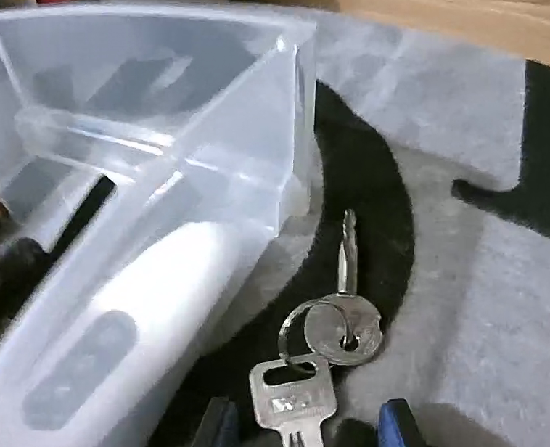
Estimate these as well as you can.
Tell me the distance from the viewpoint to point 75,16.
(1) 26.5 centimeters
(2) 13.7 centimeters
(2)
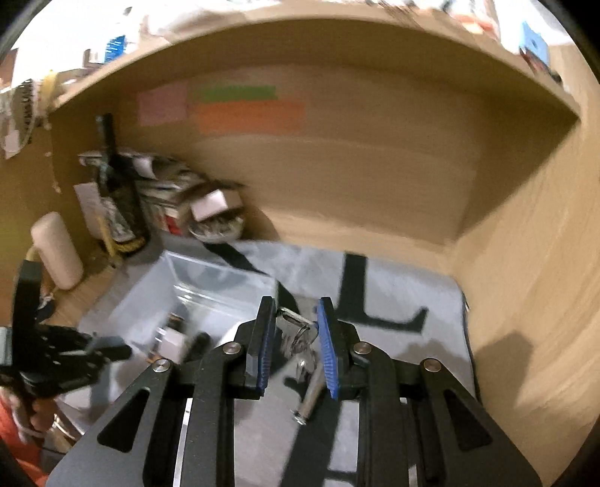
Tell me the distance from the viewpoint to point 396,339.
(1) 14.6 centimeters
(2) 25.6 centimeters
(2)
